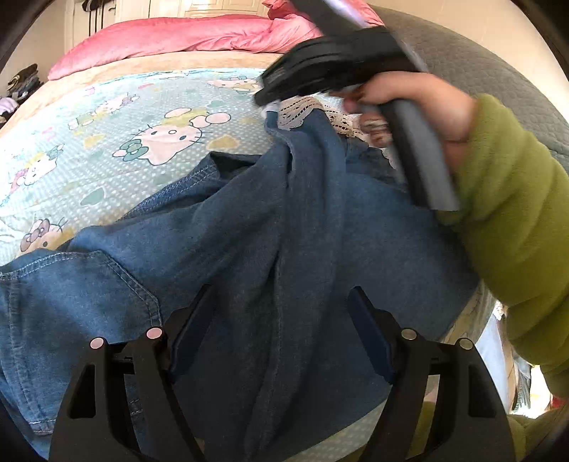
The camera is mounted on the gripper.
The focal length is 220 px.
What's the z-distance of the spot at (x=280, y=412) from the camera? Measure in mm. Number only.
80
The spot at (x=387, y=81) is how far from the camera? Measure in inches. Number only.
3.9
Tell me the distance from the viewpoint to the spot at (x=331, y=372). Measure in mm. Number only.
98
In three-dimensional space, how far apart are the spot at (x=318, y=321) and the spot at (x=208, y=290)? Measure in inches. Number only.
2.4
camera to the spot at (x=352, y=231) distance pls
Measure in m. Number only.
0.154
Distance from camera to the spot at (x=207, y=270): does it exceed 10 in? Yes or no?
no
